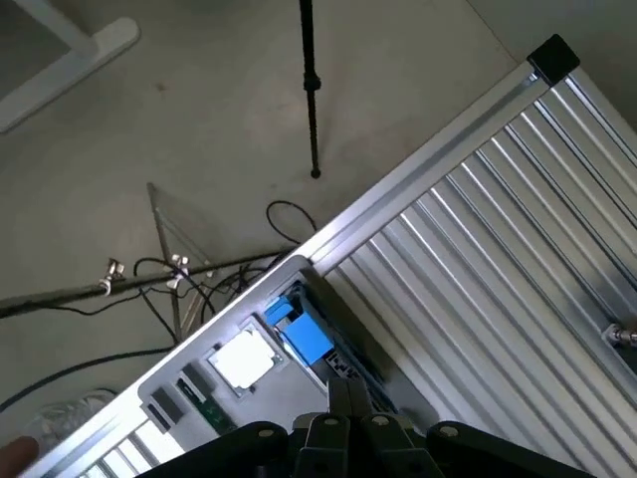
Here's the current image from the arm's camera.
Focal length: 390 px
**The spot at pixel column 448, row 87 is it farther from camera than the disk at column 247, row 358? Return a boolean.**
true

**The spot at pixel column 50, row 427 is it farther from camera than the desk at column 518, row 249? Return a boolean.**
true

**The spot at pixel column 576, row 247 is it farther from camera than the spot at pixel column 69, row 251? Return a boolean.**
false

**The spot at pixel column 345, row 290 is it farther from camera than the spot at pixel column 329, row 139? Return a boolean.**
false

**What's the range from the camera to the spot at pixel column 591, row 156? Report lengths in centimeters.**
~38.9 centimeters

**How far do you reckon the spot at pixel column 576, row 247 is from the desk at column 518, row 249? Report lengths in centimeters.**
~5.9 centimeters

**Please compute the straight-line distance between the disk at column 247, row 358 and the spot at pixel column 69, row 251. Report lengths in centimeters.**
~112.7 centimeters

